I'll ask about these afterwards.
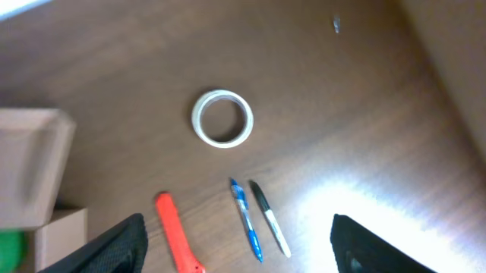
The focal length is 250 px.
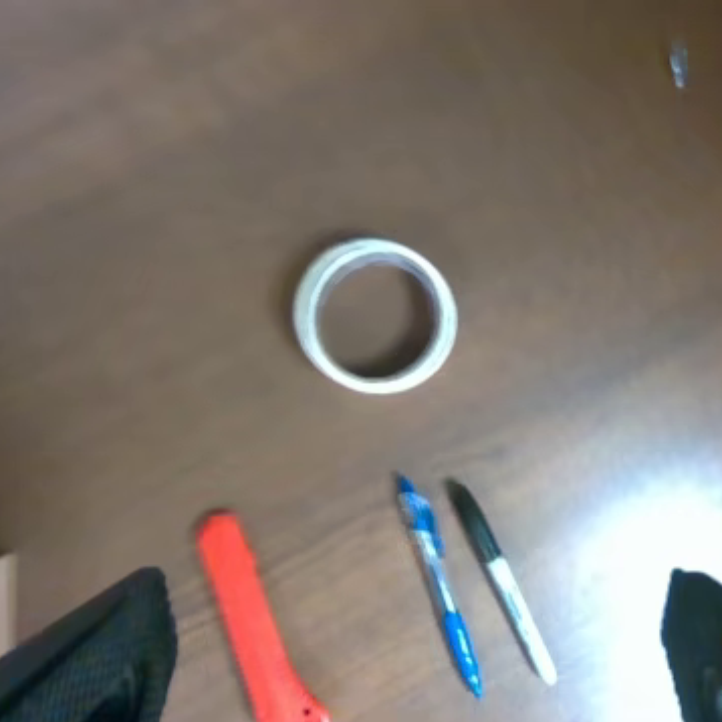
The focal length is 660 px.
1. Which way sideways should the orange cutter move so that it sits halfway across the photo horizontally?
right
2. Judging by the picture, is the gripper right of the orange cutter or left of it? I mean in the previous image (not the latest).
right
